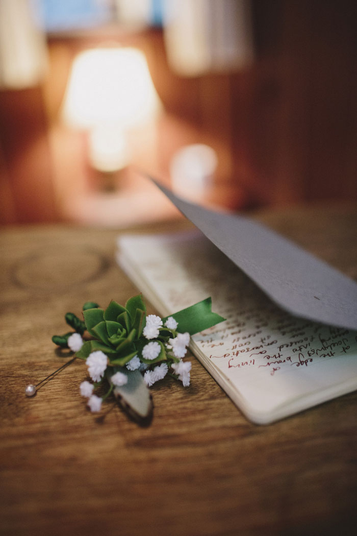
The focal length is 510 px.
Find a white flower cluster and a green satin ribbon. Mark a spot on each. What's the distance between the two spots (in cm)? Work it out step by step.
White flower cluster: at (134, 363), depth: about 25.8 cm
Green satin ribbon: at (196, 317), depth: about 27.8 cm
Difference across the image: about 3.8 cm
Depth difference = 27.8 - 25.8 = 2.0 cm
Distance = sqrt(difference across the image^2 + depth difference^2) = sqrt(3.8^2 + 2.0^2) = 4.3 cm
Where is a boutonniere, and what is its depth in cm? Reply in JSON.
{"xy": [131, 350], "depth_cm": 26.0}
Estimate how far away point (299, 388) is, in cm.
25.1
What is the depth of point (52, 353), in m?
0.303
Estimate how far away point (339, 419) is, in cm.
24.5
